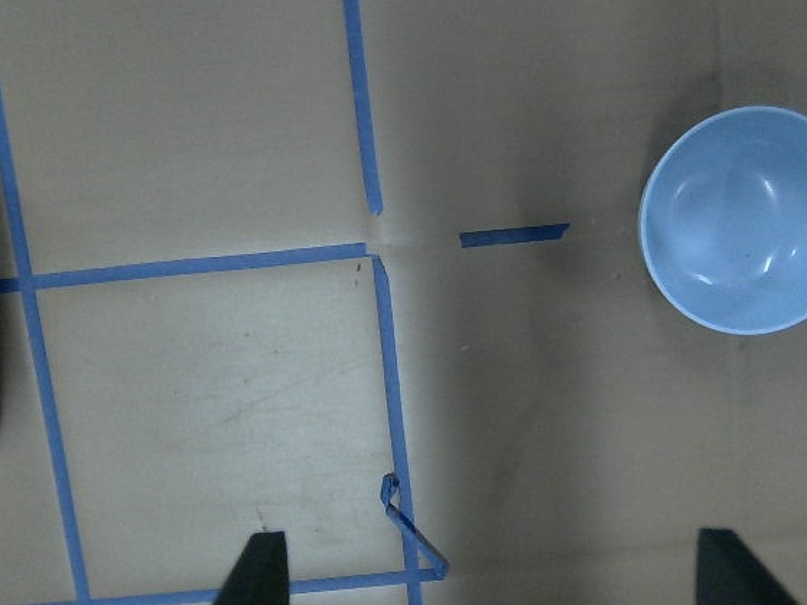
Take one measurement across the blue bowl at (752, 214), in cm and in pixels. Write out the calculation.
Actual size ≈ 13.6 cm
Opposite edges: (752, 107), (752, 334)
Apparent size = 334 − 107 = 227 px
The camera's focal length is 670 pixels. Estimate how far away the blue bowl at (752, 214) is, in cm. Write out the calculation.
Depth = focal length × actual size / apparent size = 670 × 13.6 / 227 = 40.1 cm
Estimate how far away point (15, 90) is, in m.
0.435
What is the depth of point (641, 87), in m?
0.440
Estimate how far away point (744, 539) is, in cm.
48.4
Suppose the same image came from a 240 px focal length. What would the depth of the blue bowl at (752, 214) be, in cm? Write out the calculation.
Depth = focal length × actual size / apparent size = 240 × 13.6 / 227 = 14.4 cm
